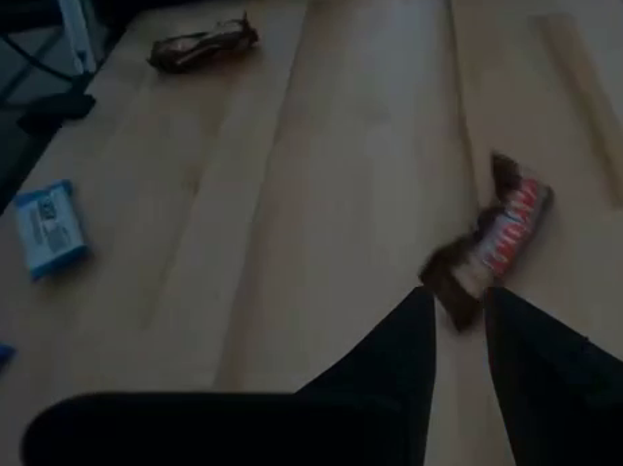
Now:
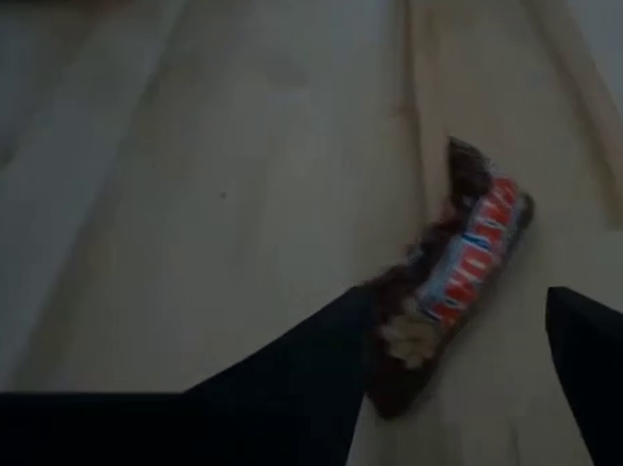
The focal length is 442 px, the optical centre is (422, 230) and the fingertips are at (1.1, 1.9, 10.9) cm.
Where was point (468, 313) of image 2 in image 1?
[511, 266]
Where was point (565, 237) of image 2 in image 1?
[578, 215]
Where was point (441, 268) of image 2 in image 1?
[491, 236]
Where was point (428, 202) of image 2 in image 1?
[480, 194]
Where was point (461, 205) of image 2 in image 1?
[502, 196]
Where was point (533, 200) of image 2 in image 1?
[553, 190]
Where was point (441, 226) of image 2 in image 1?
[489, 210]
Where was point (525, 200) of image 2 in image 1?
[547, 190]
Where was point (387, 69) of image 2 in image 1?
[443, 104]
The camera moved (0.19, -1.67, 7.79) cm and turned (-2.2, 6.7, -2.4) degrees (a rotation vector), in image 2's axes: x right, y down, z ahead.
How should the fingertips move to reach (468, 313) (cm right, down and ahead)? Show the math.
Same point in image 1: (511, 266)
Lens distortion: small
Without the rotation = (511, 266) rotated by (2.2, -6.7, 2.4) degrees = (457, 251)
Disparity in y = 251 - 313 = -62 px
Pixels from centre = 251 - 230 = 21 px
Depth = (focal length · move down - pixels from centre · move ahead) / disparity = (442 · (-1.67) - 21 · 7.79) / (-62) = (-738.14 - 163.59) / (-62) = -901.73 / (-62) = 14.5 cm
Right of the camera = (x - centre x) · depth / focal length = (468 - 422) · 14.5 / 442 = 1.5 cm
Down from the camera = (y - centre y) · depth / focal length = (313 - 230) · 14.5 / 442 = 2.7 cm
From the fingertips = (right, down, depth) - fingertips = (1.5, 2.7, 14.5) - (1.1, 1.9, 10.9) = (0.4, 0.8, 3.6) cm
Would closing now pinch that exact spot? no
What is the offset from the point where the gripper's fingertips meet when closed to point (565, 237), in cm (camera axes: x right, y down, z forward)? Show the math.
Same point in image 1: (578, 215)
Lens distortion: small
Without the rotation = (578, 215) rotated by (2.2, -6.7, 2.4) degrees = (523, 204)
Disparity in x = 523 - 565 = -42 px
Pixels from centre = 523 - 422 = 101 px
Depth = (focal length · move right - pixels from centre · move ahead) / disparity = (442 · 0.19 - 101 · 7.79) / (-42) = (83.98 - 786.79) / (-42) = -702.81 / (-42) = 16.7 cm
Right of the camera = (x - centre x) · depth / focal length = (565 - 422) · 16.7 / 442 = 5.4 cm
Down from the camera = (y - centre y) · depth / focal length = (237 - 230) · 16.7 / 442 = 0.3 cm
From the fingertips = (right, down, depth) - fingertips = (5.4, 0.3, 16.7) - (1.1, 1.9, 10.9) = (4.3, -1.6, 5.8) cm
Would closing now pinch that exact spot? no
